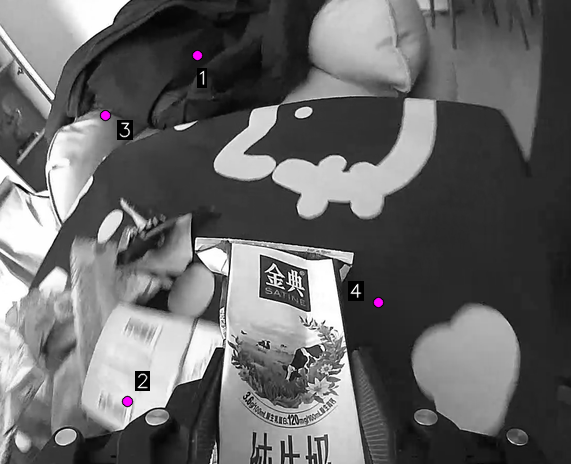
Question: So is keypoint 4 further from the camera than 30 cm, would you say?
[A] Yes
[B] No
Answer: [B] No

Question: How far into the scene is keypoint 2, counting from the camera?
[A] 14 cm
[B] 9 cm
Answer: [A] 14 cm

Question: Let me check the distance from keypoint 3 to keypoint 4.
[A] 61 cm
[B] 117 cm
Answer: [A] 61 cm

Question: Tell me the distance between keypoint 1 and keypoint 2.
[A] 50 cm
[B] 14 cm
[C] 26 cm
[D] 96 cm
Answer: [A] 50 cm

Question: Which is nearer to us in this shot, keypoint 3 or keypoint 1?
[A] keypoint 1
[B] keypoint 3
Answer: [A] keypoint 1

